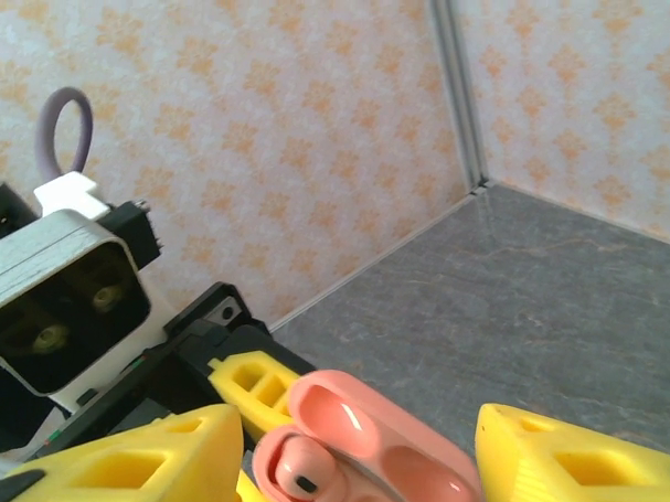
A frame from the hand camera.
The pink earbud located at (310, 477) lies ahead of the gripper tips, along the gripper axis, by 0.8cm.
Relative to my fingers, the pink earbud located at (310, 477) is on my left.
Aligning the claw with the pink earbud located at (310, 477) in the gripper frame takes 1.3cm left and 2.8cm down.
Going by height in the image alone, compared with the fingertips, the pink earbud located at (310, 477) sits lower.
